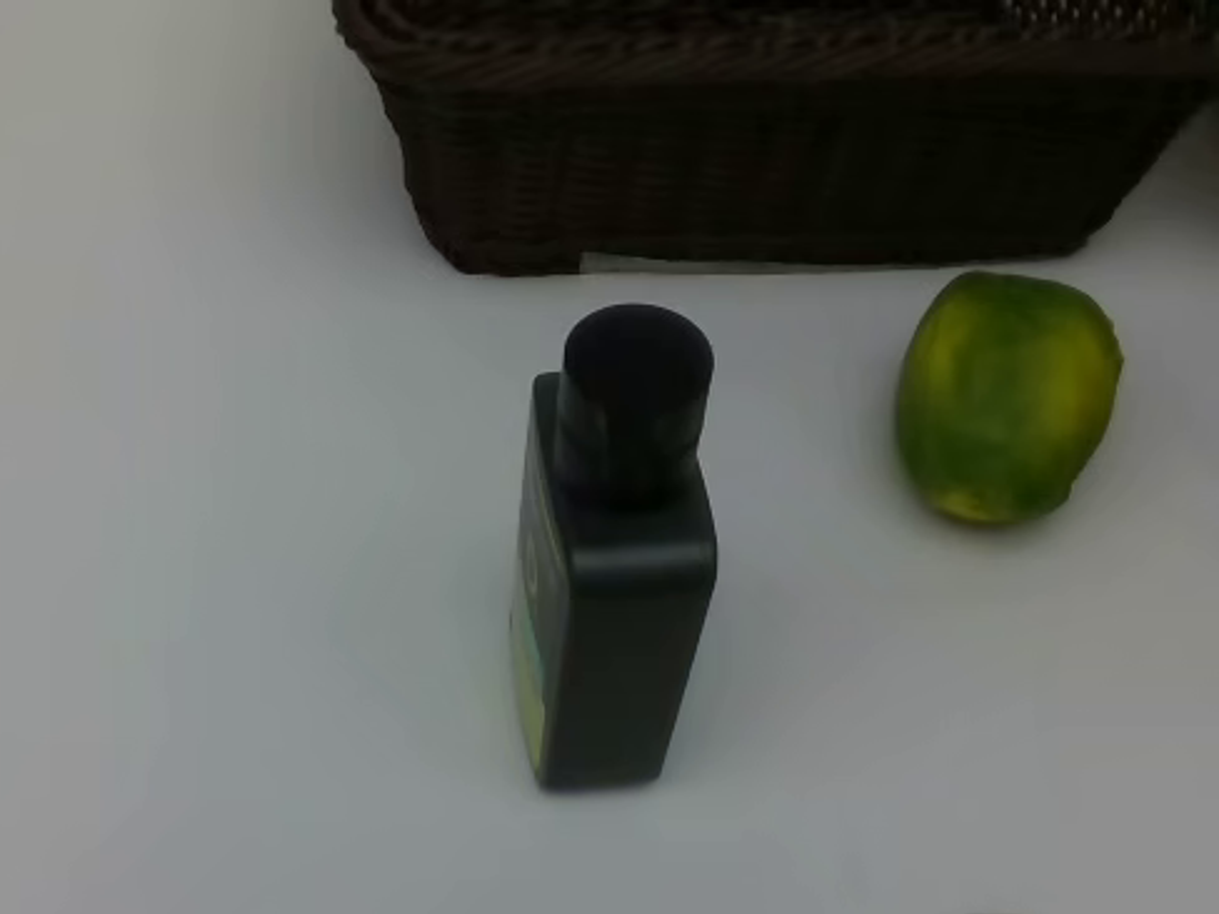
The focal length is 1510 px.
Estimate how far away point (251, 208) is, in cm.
55.4
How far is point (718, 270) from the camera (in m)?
0.536
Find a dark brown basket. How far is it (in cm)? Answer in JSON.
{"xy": [683, 131], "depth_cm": 47.1}
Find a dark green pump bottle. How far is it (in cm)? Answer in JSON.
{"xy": [615, 523], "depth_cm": 33.6}
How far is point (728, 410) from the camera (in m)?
0.498
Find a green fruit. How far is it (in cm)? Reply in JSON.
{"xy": [1010, 368], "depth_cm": 43.5}
